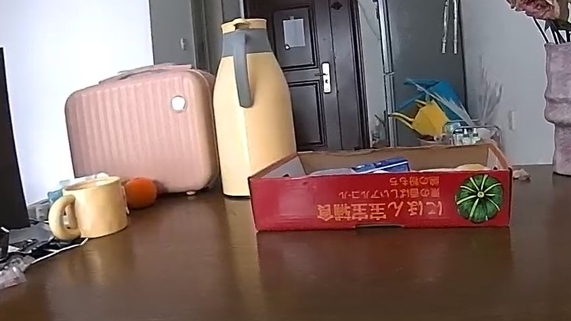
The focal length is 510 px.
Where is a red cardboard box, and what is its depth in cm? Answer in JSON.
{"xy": [437, 196], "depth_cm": 59.4}
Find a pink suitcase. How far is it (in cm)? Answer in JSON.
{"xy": [143, 122], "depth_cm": 89.9}
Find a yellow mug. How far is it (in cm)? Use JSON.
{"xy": [91, 208], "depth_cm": 69.8}
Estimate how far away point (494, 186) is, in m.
0.57
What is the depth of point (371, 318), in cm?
39.5
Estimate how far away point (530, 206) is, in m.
0.66
